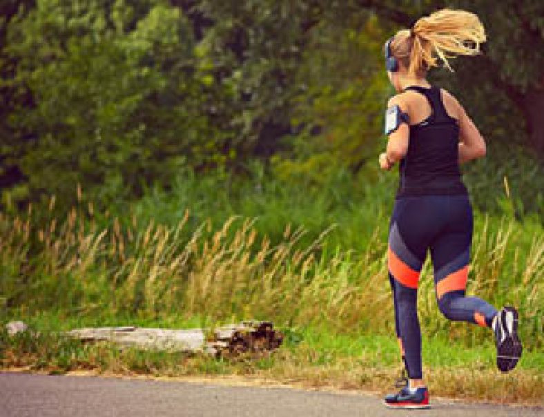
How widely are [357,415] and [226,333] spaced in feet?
13.5

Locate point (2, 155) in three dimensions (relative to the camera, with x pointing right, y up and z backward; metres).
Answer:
(-5.18, 1.02, -48.34)

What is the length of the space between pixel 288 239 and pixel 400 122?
1800cm

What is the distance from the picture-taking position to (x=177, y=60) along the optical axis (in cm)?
5841

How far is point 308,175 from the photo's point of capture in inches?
1917

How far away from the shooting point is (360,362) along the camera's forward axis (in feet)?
54.2

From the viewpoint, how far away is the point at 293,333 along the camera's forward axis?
1850cm

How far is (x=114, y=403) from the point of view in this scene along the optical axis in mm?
14227

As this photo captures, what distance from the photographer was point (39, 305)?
2477 cm

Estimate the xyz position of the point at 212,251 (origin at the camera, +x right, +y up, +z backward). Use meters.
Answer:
(-0.56, -0.41, -23.81)

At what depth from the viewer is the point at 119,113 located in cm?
4447

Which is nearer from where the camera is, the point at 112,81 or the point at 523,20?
the point at 523,20

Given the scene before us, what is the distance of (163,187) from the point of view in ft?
151

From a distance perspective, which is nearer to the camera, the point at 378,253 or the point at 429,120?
the point at 429,120

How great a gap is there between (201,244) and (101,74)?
1594cm

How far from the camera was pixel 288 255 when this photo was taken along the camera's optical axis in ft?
91.4

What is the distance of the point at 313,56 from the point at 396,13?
856cm

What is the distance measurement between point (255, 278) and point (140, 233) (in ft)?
7.46

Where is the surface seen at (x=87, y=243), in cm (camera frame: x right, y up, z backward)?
(-196, -37, -2667)

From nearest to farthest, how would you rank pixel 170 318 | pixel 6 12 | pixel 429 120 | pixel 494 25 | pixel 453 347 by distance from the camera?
pixel 429 120, pixel 453 347, pixel 170 318, pixel 494 25, pixel 6 12

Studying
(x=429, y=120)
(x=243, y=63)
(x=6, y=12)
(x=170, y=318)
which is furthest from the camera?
(x=6, y=12)

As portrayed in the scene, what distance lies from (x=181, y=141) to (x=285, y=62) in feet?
22.3

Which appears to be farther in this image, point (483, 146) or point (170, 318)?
point (170, 318)
